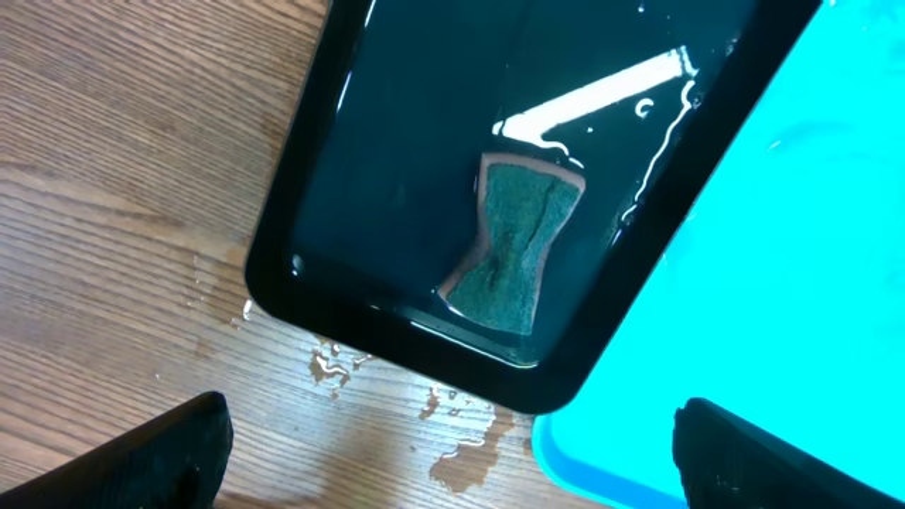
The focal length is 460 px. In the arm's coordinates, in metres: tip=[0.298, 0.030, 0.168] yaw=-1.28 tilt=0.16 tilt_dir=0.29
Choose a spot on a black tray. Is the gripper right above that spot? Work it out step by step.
Black tray: at (354, 168)
Where the gripper would land: (453, 228)
Offset right in the image ~ -0.054 m
Offset up in the image ~ 0.033 m
Image right, in the arm's axes = (cos(yaw), sin(yaw)) = (cos(-1.28), sin(-1.28)) = (0.287, -0.958)
Image up, in the arm's axes = (-sin(yaw), cos(yaw)) = (0.958, 0.287)
Move = offset right * image right + offset up * image up = -0.054 * (0.287, -0.958) + 0.033 * (0.958, 0.287) = (0.016, 0.061) m
Goal = tip + move = (0.298, 0.030) + (0.016, 0.061) = (0.314, 0.091) m
Distance to move = sqrt(0.016**2 + 0.061**2) = 0.063 m
Lined up (within 0.02 m)? 0.063 >= 0.02, so no
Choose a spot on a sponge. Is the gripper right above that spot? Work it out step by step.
Sponge: at (516, 243)
Where the gripper would land: (453, 228)
Offset right in the image ~ 0.033 m
Offset up in the image ~ -0.002 m
Image right, in the arm's axes = (cos(yaw), sin(yaw)) = (cos(-1.28), sin(-1.28)) = (0.287, -0.958)
Image up, in the arm's axes = (-sin(yaw), cos(yaw)) = (0.958, 0.287)
Move = offset right * image right + offset up * image up = 0.033 * (0.287, -0.958) + (-0.002) * (0.958, 0.287) = (0.008, -0.032) m
Goal = tip + move = (0.298, 0.030) + (0.008, -0.032) = (0.306, -0.002) m
Distance to move = sqrt(0.008**2 + (-0.032)**2) = 0.033 m
Lined up (within 0.02 m)? 0.033 >= 0.02, so no
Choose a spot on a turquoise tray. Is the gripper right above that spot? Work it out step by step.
Turquoise tray: at (806, 255)
Where the gripper would land: (453, 228)
Offset right in the image ~ 0.203 m
Offset up in the image ~ -0.013 m
Image right, in the arm's axes = (cos(yaw), sin(yaw)) = (cos(-1.28), sin(-1.28)) = (0.287, -0.958)
Image up, in the arm's axes = (-sin(yaw), cos(yaw)) = (0.958, 0.287)
Move = offset right * image right + offset up * image up = 0.203 * (0.287, -0.958) + (-0.013) * (0.958, 0.287) = (0.046, -0.198) m
Goal = tip + move = (0.298, 0.030) + (0.046, -0.198) = (0.344, -0.168) m
Distance to move = sqrt(0.046**2 + (-0.198)**2) = 0.203 m
Lined up (within 0.02 m)? 0.203 >= 0.02, so no
